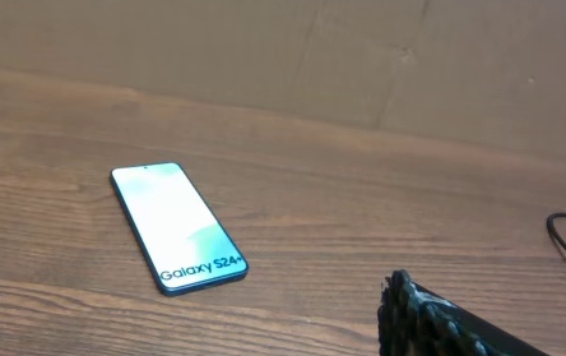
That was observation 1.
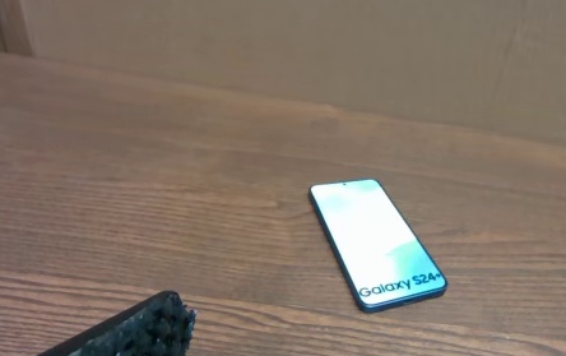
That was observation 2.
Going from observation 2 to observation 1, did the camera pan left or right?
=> right
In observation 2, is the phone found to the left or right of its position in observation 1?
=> right
